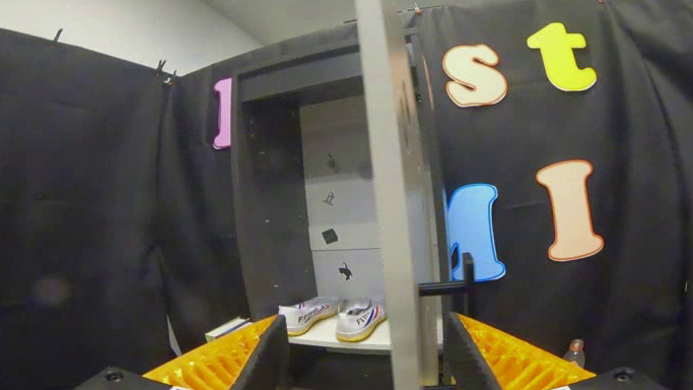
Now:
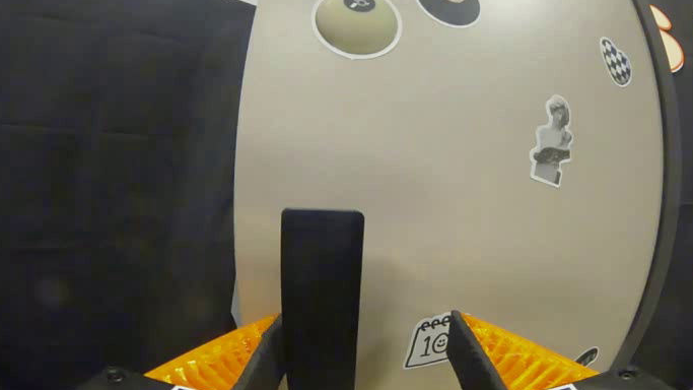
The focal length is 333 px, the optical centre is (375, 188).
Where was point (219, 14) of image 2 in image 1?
[122, 81]
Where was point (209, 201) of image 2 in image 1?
[133, 254]
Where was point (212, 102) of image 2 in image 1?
[122, 165]
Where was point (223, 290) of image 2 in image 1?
[159, 330]
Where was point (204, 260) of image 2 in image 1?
[138, 305]
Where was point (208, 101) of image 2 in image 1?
[119, 165]
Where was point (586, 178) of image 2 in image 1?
[372, 217]
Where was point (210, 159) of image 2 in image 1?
[127, 217]
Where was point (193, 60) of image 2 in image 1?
[103, 128]
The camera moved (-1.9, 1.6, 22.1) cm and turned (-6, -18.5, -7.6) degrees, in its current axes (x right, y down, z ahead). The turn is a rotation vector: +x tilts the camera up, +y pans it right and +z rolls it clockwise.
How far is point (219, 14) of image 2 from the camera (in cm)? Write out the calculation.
Match in image 1: (122, 81)
Lens distortion: too large to triangulate
Estimated depth: about 98.8 cm
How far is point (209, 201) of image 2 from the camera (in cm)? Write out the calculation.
Match in image 1: (133, 254)
Lens distortion: too large to triangulate
Estimated depth: about 93.1 cm
